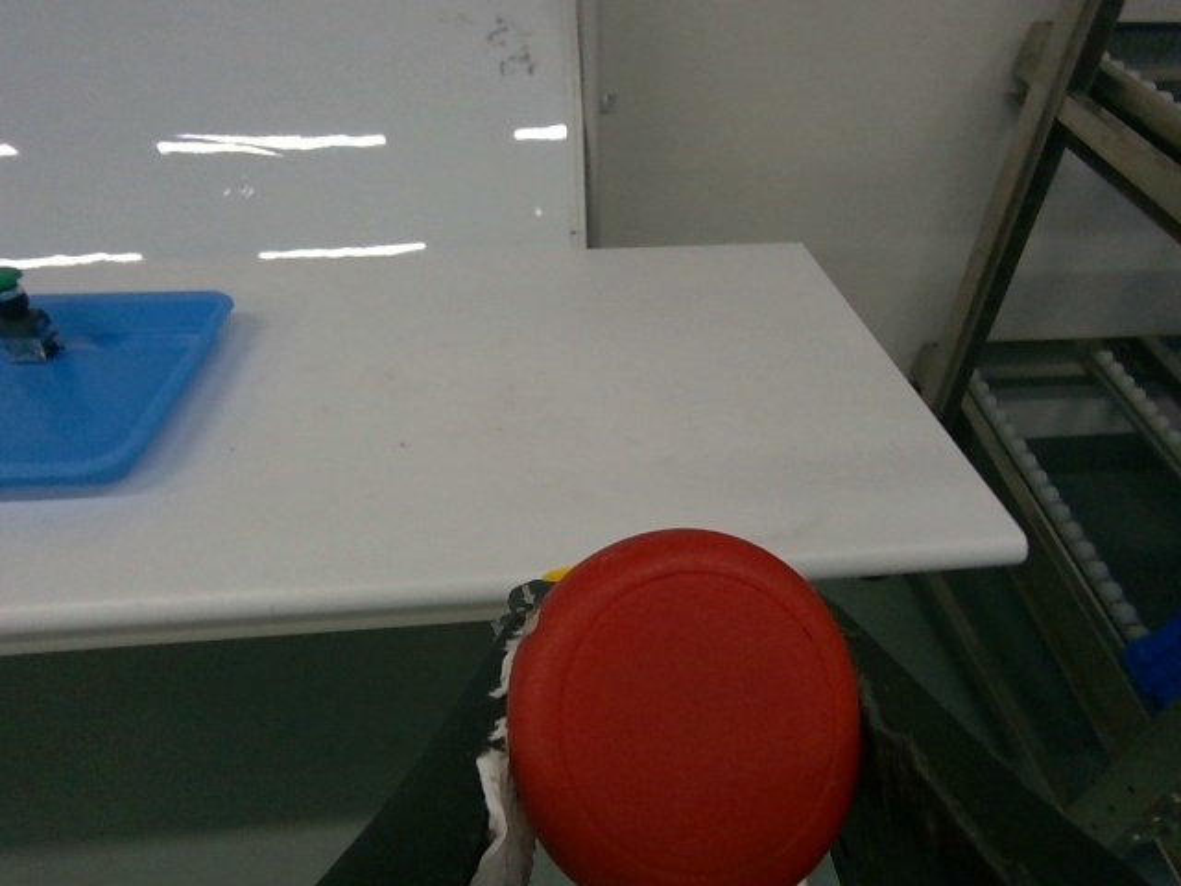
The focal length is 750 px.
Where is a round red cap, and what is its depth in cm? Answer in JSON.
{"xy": [683, 687], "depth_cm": 7.1}
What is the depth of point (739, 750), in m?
0.070
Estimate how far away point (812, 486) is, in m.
0.555
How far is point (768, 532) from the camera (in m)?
0.517
